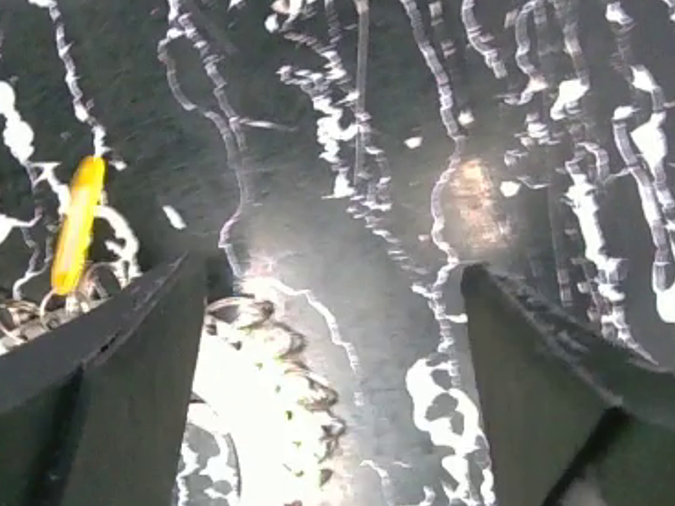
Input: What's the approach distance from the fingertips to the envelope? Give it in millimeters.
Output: no envelope visible
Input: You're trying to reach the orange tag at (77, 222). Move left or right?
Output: left
